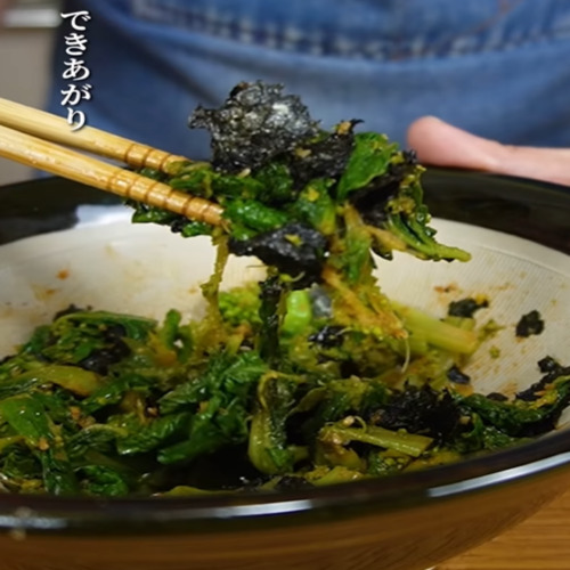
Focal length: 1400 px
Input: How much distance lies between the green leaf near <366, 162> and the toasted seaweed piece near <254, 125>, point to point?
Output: ~40 mm
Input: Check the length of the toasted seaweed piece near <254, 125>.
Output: ~41 mm
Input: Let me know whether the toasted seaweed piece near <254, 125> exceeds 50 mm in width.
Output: No
